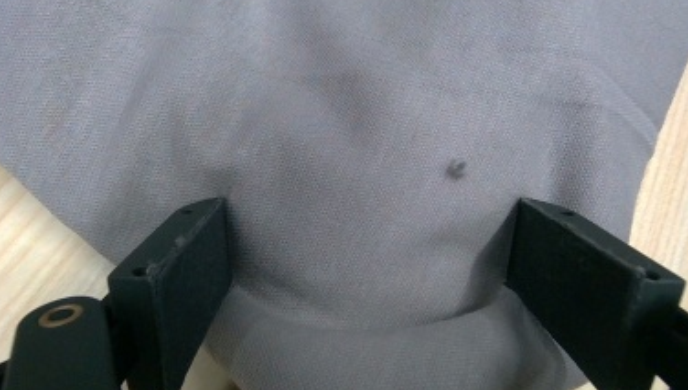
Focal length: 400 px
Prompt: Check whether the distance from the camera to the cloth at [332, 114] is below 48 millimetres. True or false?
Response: False.

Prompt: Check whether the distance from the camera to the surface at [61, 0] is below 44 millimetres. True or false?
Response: False.

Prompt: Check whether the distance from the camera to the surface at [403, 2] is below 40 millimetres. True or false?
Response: False.

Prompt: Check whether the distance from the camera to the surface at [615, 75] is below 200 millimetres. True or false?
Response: True.

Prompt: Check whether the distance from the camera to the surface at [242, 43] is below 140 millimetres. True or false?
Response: True.

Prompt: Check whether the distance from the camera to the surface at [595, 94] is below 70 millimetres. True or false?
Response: False.

